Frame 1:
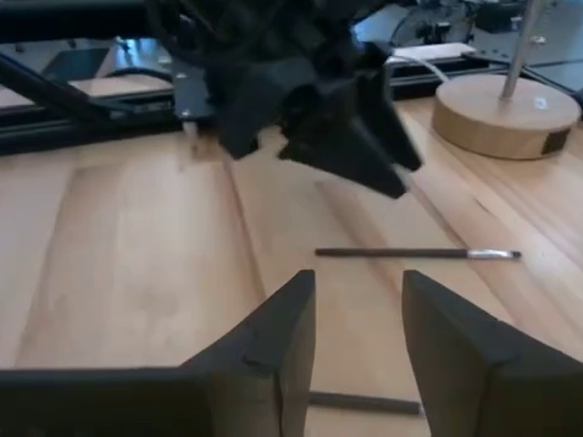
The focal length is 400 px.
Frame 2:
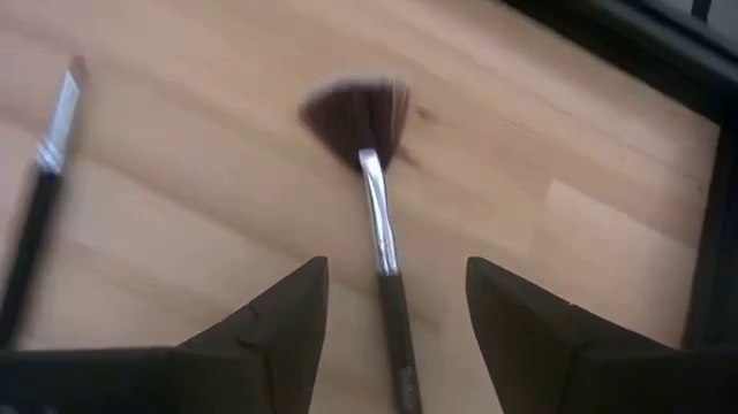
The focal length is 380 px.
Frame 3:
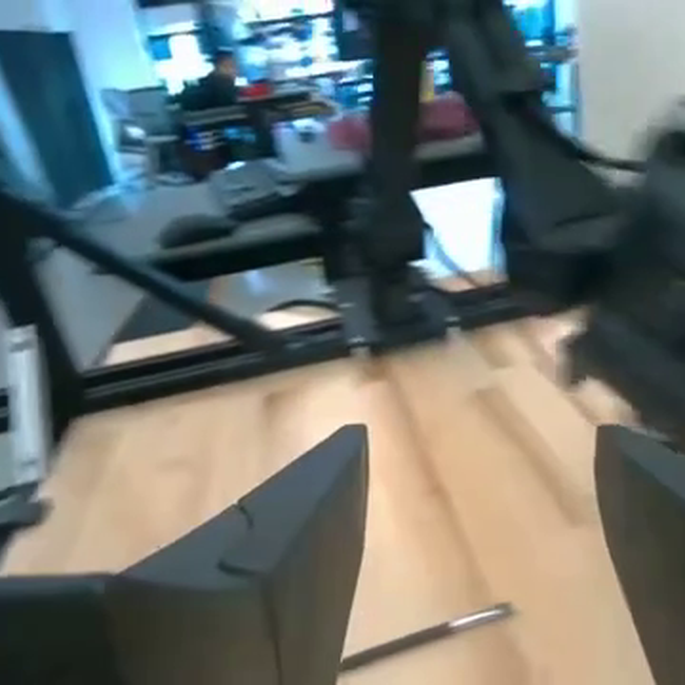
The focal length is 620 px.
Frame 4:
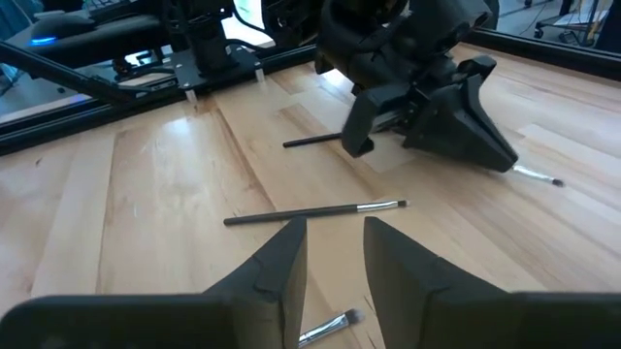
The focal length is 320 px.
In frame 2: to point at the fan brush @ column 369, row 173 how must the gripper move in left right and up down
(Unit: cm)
left: 0.9 centimeters and up: 2.3 centimeters

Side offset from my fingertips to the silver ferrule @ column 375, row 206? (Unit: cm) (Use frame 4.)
right: 4.0 centimeters

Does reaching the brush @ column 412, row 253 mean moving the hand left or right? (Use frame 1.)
right

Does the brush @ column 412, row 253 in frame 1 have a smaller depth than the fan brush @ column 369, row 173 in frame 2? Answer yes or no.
no

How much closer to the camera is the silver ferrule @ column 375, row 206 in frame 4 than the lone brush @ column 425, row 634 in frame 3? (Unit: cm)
12.0 centimeters

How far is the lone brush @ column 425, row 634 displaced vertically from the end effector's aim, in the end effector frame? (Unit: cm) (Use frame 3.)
down: 22.9 centimeters

